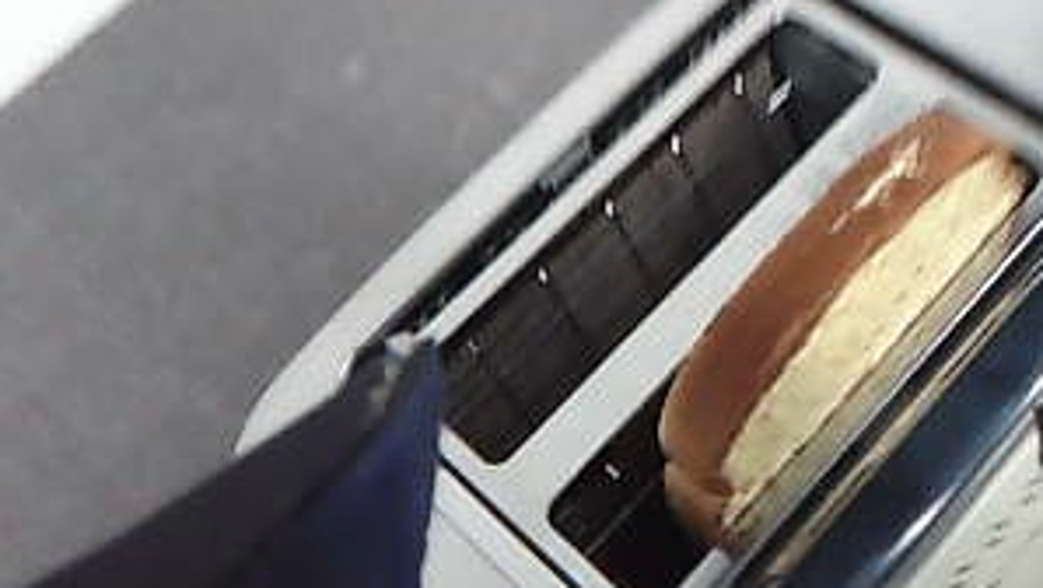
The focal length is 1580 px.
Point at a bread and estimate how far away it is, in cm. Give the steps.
Pixel: (834, 302)
Edge pixels: (672, 504), (974, 127)
Span in pixels = sqrt((974 - 672)^2 + (504 - 127)^2) = 483 px
Actual span ≈ 11.1 cm
Depth = focal length * actual span / span in pixels = 1580 * 11.1 / 483 = 36.3 cm
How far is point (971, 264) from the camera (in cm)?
37.7
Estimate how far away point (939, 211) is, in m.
0.361
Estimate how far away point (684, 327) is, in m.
0.384
